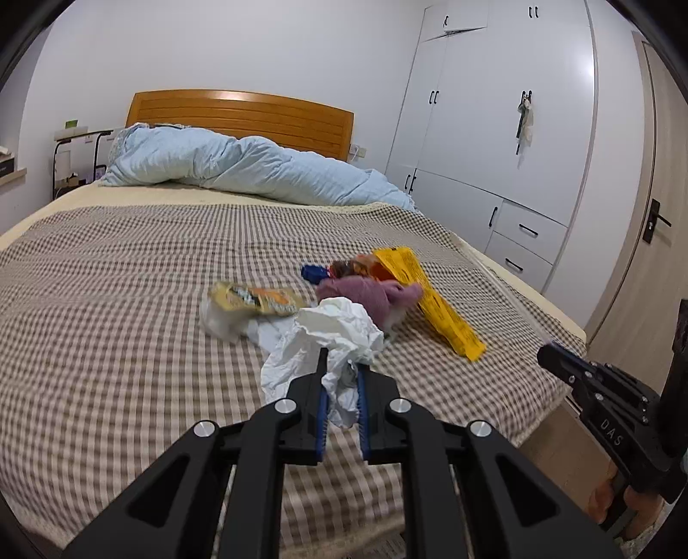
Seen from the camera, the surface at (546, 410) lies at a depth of 0.29 metres.
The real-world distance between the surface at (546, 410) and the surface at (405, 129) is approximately 2.30 metres.
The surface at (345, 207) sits 0.94 metres from the camera.
